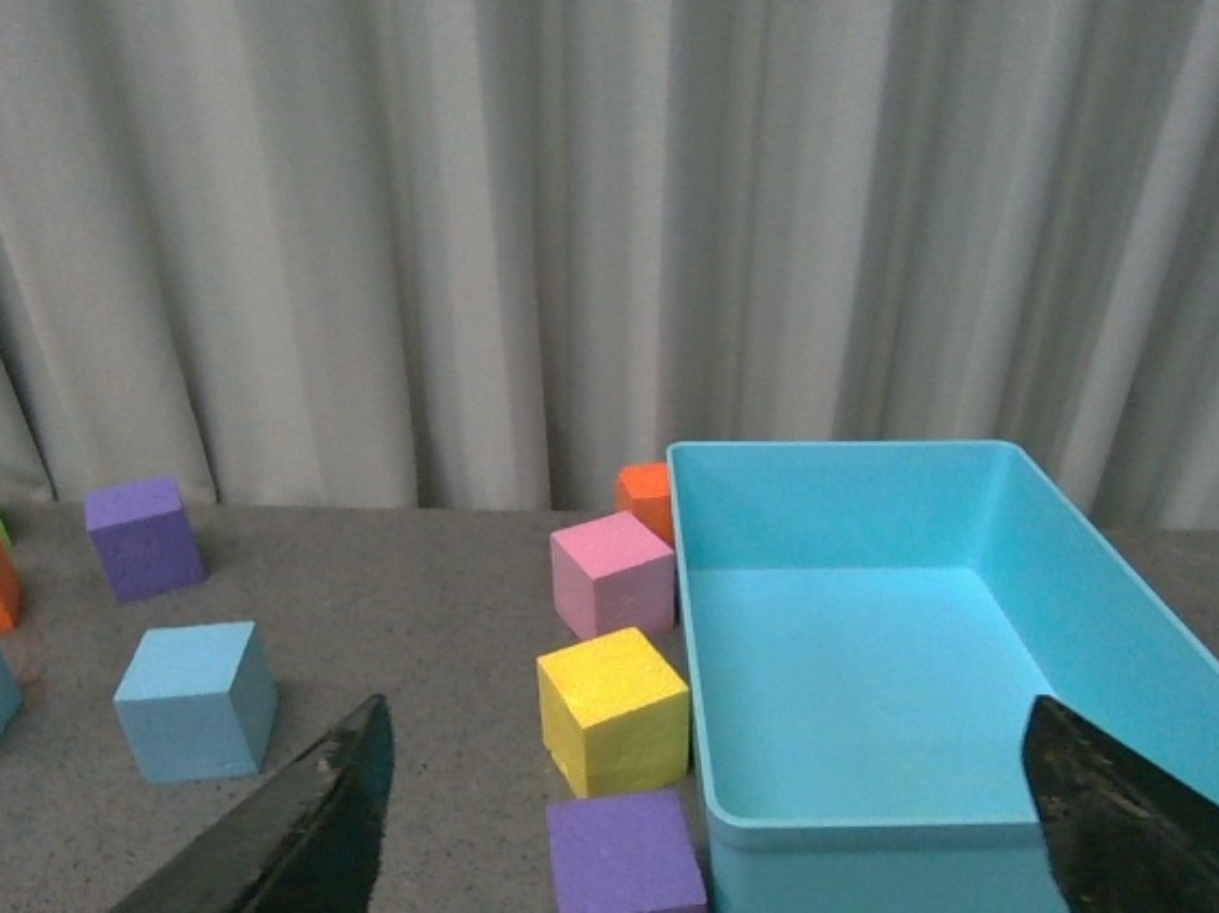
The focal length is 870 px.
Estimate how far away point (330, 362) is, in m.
0.651
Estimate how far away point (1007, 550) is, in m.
0.588
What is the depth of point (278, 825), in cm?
7.6
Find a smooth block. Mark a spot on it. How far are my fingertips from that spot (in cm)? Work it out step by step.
Where the fingertips would meet: pixel (688, 719), depth ~ 10.0 cm
Smooth block: pixel (198, 693), depth ~ 43.1 cm
Forward = object depth - fingertip depth = 43.1 - 10.0 = 33.1 cm
Right of the fingertips ~ -22.1 cm
Down from the fingertips ~ 6.2 cm
Total distance = sqrt(forward**2 + right**2 + down**2) = sqrt(33.1**2 + (-22.1)**2 + 6.2**2) = 40.3 cm
